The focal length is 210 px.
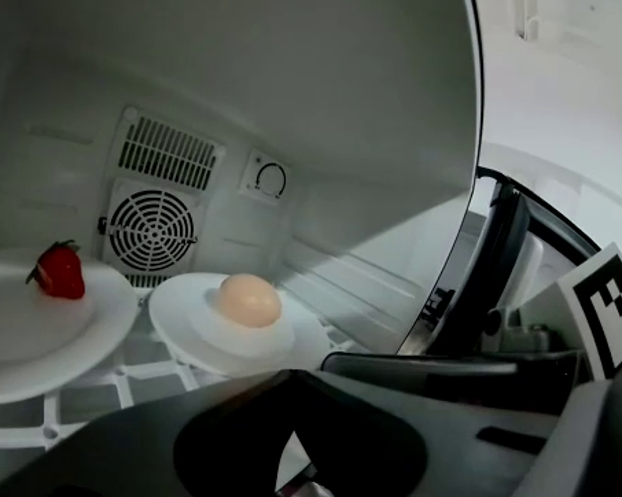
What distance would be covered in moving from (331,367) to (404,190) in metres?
0.183

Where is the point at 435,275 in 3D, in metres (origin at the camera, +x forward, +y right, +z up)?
(0.184, 0.120, -0.023)

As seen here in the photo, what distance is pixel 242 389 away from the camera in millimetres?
72

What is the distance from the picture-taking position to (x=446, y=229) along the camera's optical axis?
0.183m

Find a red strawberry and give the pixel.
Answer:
(62, 269)

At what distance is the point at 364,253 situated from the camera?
227 millimetres

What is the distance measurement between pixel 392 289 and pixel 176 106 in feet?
0.888

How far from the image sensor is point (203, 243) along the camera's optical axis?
216 mm

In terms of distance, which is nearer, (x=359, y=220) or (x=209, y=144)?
(x=209, y=144)

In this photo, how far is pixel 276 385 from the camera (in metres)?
0.080

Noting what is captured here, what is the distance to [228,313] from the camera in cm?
15.0

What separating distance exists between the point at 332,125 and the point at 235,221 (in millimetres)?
150

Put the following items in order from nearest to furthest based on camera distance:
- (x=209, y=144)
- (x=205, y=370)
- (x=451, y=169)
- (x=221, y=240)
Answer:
1. (x=205, y=370)
2. (x=451, y=169)
3. (x=209, y=144)
4. (x=221, y=240)

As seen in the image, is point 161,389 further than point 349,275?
No

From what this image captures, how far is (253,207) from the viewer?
0.249 meters

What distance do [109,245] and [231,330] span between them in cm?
13.5

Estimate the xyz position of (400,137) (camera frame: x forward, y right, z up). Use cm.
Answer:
(14.2, 6.6, 8.3)

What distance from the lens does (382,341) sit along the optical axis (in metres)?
0.201
